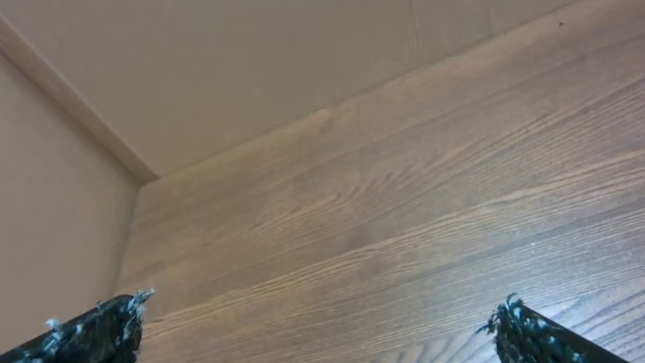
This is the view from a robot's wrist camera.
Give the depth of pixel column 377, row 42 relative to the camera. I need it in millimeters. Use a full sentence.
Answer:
Seen from the camera, pixel column 377, row 42 lies at a depth of 737 millimeters.
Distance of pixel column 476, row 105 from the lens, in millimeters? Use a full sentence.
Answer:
Pixel column 476, row 105 has a depth from the camera of 655 millimeters.
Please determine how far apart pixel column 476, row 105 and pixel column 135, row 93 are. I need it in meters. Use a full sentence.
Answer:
Pixel column 476, row 105 and pixel column 135, row 93 sit about 0.659 meters from each other.
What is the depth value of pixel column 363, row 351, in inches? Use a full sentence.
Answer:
Pixel column 363, row 351 has a depth from the camera of 18.2 inches.
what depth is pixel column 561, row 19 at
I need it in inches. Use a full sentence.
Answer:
From where the picture was taken, pixel column 561, row 19 is about 28.0 inches away.
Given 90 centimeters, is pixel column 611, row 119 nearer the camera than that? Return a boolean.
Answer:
true
